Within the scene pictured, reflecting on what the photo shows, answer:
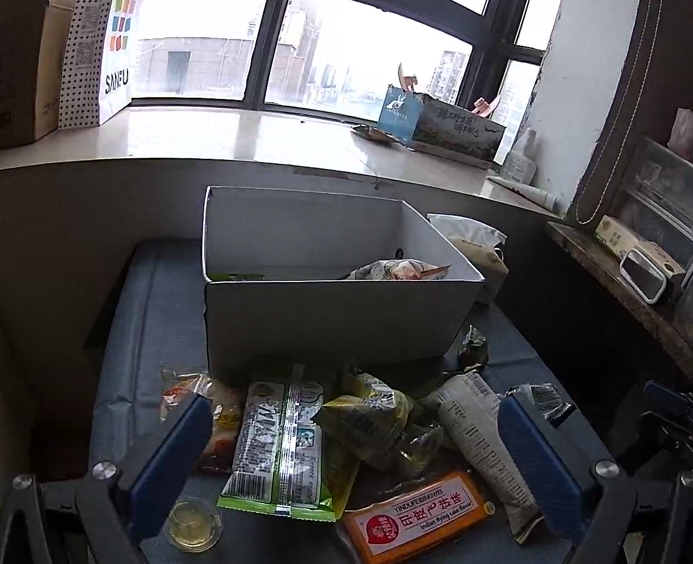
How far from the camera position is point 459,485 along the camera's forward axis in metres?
0.26

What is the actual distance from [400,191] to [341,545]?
0.53 meters

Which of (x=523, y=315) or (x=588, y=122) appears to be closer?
(x=588, y=122)

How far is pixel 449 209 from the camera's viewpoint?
0.64 m

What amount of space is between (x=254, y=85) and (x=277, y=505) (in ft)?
3.35

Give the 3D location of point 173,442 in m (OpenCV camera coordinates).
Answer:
(-0.048, 0.044, 0.080)

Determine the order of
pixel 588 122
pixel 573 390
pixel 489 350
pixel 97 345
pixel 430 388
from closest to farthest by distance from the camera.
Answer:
1. pixel 430 388
2. pixel 489 350
3. pixel 97 345
4. pixel 588 122
5. pixel 573 390

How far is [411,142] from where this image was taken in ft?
2.84

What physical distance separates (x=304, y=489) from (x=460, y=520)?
0.466ft

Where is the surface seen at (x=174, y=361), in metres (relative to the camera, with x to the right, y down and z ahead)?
(-0.179, 0.081, 0.320)

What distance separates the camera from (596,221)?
75.4 centimetres

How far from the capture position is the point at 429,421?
31.7 centimetres

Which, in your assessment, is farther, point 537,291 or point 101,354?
point 537,291

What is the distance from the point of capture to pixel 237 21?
2.495 feet

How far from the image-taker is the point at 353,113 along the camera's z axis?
1.05 meters

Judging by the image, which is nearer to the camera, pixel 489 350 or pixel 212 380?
pixel 212 380

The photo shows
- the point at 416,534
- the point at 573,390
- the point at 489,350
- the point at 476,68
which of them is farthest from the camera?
the point at 573,390

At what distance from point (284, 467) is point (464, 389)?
0.605 feet

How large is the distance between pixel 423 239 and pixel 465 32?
3.117 ft

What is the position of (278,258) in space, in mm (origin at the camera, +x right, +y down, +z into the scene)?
(-97, -34, 491)

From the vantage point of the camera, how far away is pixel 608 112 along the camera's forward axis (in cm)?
59.9

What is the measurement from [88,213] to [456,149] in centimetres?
90.8

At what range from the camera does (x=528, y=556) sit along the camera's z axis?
213 mm
